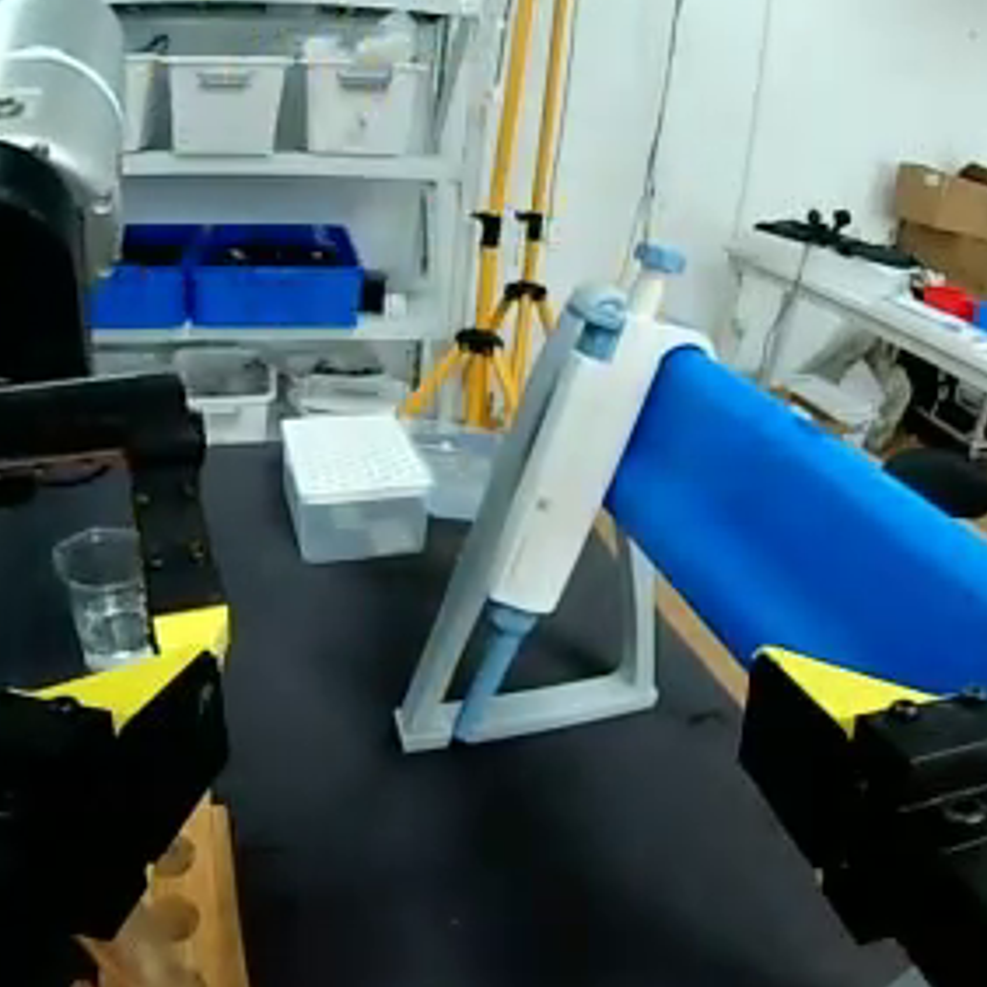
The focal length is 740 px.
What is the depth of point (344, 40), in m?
1.537
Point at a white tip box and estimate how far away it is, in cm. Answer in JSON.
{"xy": [362, 484], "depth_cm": 55.3}
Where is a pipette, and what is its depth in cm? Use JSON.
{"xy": [568, 463], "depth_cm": 26.1}
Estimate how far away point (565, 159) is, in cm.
240.4
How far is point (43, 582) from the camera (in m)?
0.474
